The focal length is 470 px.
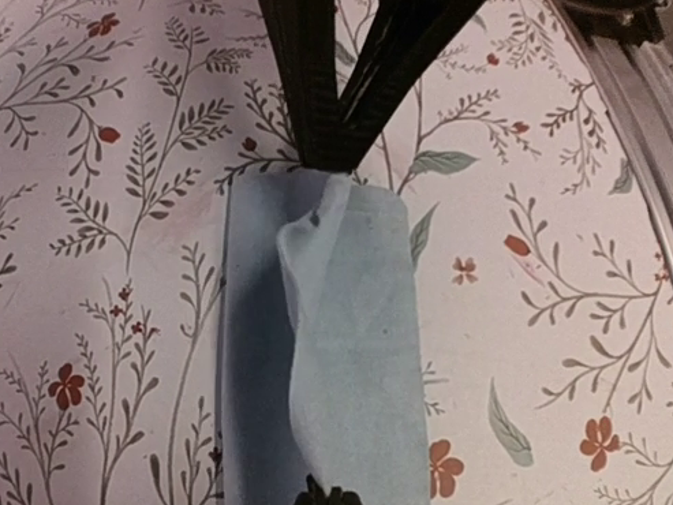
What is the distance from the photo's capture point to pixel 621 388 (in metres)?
0.15

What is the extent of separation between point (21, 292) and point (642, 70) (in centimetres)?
33.2

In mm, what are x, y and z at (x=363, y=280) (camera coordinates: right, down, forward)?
(9, 9, 153)

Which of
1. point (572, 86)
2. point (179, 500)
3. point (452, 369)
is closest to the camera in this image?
point (179, 500)

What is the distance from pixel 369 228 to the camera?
0.16m

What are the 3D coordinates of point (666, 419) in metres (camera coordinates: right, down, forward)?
(0.129, 0.063, 0.142)

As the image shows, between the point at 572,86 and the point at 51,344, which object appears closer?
the point at 51,344

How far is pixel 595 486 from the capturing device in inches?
5.15

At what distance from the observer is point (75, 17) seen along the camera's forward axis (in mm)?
205

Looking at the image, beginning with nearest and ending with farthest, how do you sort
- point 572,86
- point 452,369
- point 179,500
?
point 179,500 < point 452,369 < point 572,86

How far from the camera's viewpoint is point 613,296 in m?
0.16

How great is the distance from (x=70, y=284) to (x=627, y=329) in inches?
8.20

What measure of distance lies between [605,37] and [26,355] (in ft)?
1.09

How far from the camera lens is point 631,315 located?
158 mm

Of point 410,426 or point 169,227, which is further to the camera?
point 169,227

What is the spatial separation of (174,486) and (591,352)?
150 mm

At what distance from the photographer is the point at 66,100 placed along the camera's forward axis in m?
0.18

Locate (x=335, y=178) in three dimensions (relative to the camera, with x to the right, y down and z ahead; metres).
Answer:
(0.000, -0.027, 0.168)

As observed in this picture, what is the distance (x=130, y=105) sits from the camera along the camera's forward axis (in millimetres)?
179

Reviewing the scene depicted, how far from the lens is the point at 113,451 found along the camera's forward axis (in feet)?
0.41

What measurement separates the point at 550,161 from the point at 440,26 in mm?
93

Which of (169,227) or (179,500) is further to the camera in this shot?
(169,227)
